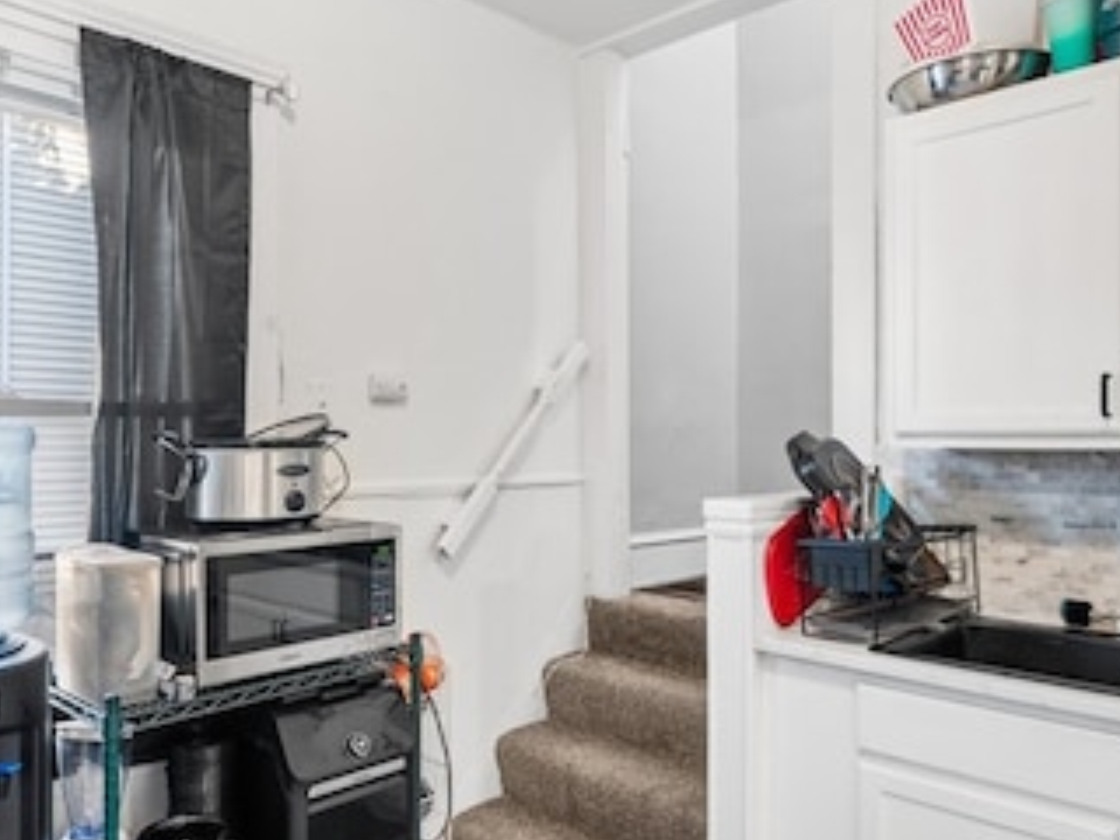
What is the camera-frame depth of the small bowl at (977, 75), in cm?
195.2
